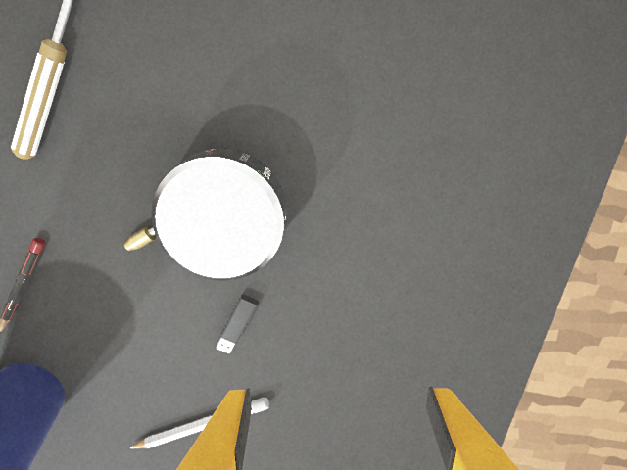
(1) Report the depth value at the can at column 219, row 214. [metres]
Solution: Roughly 0.272 metres
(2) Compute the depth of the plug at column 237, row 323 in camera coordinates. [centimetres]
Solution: Roughly 33.5 centimetres
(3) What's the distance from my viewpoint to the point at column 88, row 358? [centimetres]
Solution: Roughly 35.8 centimetres
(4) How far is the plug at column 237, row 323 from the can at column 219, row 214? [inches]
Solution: Roughly 4.1 inches
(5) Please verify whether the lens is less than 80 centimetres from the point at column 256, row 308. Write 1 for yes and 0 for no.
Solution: 1
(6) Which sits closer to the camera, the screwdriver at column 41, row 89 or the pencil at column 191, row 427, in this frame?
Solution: The screwdriver
